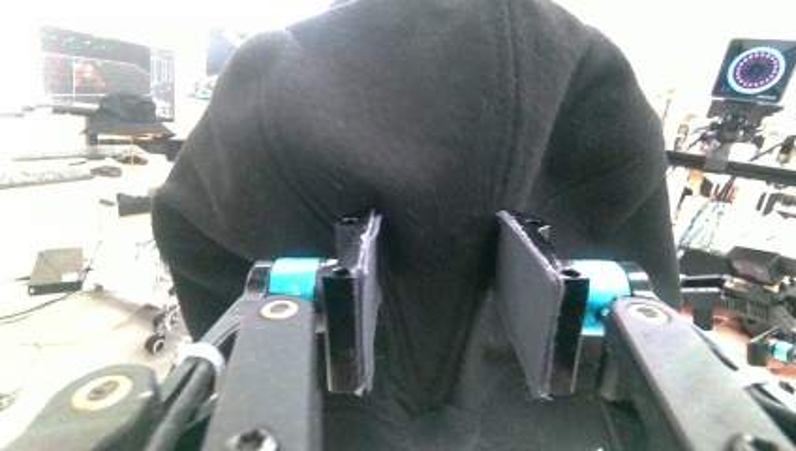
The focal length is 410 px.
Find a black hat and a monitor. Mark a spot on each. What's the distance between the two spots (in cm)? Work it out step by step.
Black hat: at (124, 117), depth ≈ 137.3 cm
Monitor: at (94, 66), depth ≈ 149.5 cm
Gap across the image ≈ 29.4 cm
Depth gap = 149.5 − 137.3 = 12.2 cm
Total distance = √(gap across the image² + depth gap²) = √(29.4² + 12.2²) = 31.8 cm
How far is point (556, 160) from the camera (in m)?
0.18
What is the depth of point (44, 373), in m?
1.32
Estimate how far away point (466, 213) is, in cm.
15.6
